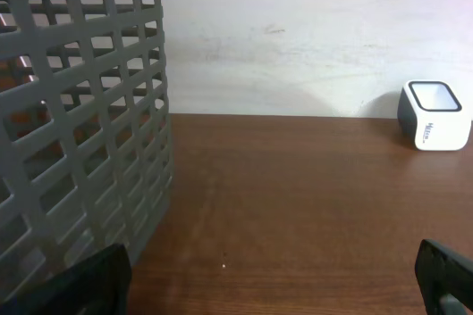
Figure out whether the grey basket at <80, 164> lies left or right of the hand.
left

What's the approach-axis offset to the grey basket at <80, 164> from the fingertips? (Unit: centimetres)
8.8

